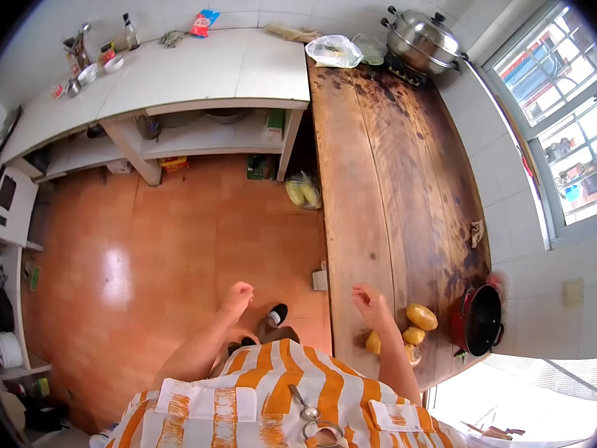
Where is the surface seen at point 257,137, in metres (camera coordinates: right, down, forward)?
(-0.207, -0.436, 1.082)

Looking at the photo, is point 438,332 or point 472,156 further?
point 472,156

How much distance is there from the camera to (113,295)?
1025 mm

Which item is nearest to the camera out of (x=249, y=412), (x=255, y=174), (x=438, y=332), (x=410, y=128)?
(x=249, y=412)

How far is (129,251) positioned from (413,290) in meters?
1.502

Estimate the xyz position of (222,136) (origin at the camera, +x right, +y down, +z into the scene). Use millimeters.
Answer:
(-382, -445, 1060)

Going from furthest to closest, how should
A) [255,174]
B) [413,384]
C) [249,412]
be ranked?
[255,174] → [413,384] → [249,412]

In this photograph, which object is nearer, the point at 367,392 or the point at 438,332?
the point at 367,392

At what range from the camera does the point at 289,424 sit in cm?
13.6

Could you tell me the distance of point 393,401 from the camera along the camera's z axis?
0.592 feet

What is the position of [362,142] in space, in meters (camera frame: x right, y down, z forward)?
(0.211, -0.276, 0.716)

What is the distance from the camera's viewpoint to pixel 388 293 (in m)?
0.593

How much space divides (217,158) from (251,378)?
1.361 m

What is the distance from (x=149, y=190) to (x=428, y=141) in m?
1.577

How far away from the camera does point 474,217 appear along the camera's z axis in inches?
29.75

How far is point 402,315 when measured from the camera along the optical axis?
57.0cm

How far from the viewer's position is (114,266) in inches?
42.93

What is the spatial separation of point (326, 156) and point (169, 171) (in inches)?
44.07

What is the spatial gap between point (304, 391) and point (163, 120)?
4.198ft

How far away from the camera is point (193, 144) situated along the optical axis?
1.057 meters

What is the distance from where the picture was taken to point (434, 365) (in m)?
0.554

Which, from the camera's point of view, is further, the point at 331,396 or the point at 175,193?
the point at 175,193

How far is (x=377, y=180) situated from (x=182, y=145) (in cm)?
97.3
